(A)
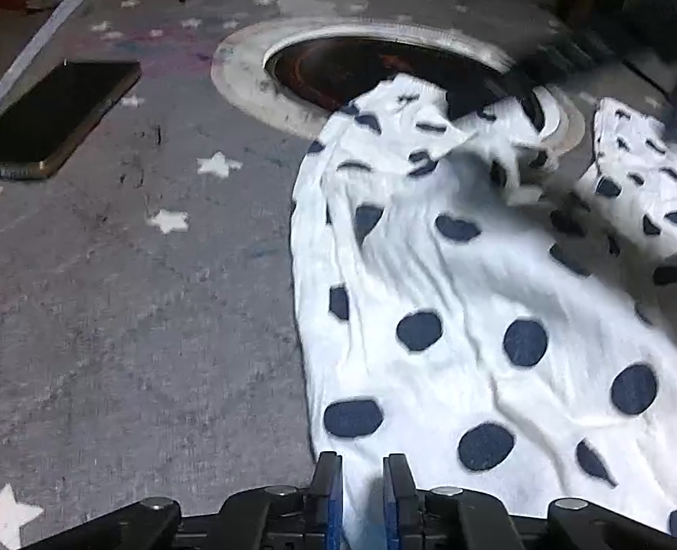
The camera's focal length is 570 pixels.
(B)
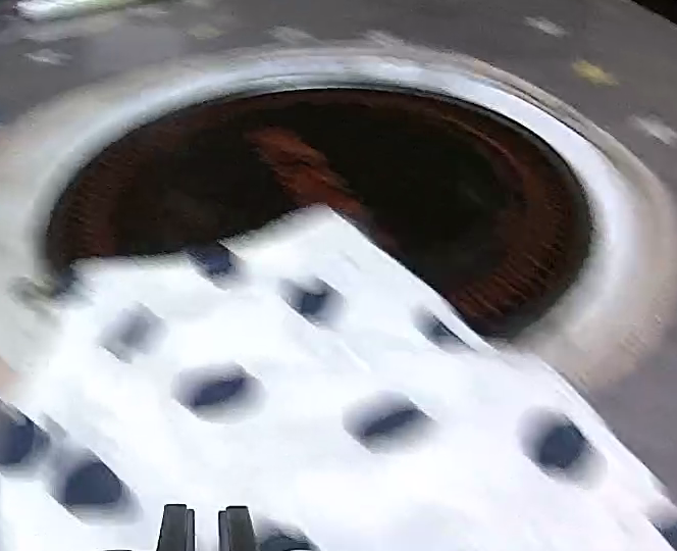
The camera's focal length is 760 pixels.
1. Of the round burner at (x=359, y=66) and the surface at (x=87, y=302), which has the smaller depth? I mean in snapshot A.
the surface at (x=87, y=302)
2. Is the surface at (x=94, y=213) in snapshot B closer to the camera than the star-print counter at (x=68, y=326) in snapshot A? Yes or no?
no
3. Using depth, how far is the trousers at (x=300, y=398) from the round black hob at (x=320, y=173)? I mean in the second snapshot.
142 mm
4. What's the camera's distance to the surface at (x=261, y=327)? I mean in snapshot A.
230 mm
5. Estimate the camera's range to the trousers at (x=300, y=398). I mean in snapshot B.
217 mm
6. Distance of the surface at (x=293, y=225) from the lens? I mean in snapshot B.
296 mm
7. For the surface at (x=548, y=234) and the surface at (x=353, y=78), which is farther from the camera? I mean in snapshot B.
the surface at (x=353, y=78)
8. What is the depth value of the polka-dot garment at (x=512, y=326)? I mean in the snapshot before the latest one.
223 mm
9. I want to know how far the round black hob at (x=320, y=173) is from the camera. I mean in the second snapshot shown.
334 mm
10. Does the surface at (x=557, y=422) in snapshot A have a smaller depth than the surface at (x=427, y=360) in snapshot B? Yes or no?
yes
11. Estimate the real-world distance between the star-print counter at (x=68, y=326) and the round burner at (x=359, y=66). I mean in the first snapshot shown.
353 mm
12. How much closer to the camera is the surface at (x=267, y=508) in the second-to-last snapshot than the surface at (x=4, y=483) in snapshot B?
95 mm
